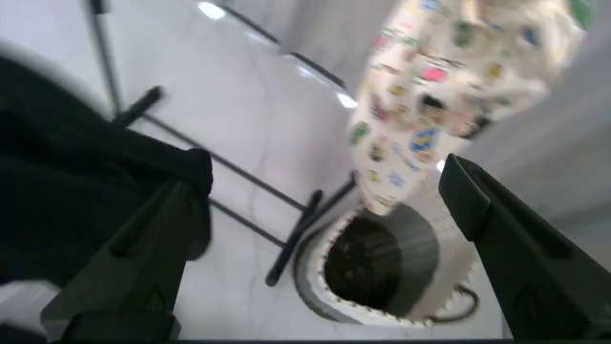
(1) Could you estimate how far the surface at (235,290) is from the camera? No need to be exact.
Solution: Estimated at 3 feet.
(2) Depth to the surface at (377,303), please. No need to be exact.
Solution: The depth is 3 feet.
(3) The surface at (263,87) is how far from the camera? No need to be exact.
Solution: Somewhere near 5 feet.
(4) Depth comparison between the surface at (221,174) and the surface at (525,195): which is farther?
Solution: I think the surface at (525,195).
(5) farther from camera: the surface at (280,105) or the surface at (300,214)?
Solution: I think the surface at (280,105).
